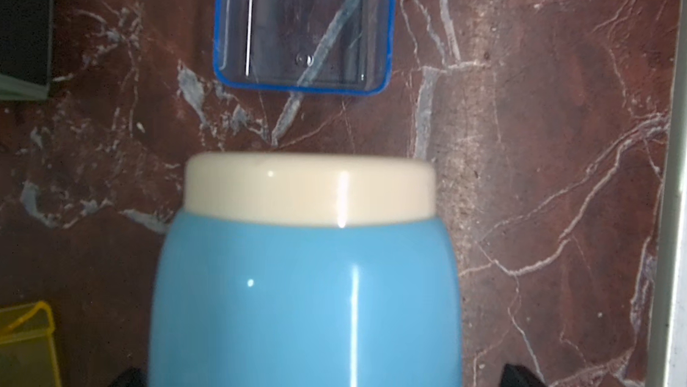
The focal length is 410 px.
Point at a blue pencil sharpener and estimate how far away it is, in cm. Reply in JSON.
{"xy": [305, 325], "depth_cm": 5.6}
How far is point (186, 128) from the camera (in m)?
0.141
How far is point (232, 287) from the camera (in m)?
0.058
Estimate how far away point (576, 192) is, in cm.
14.5
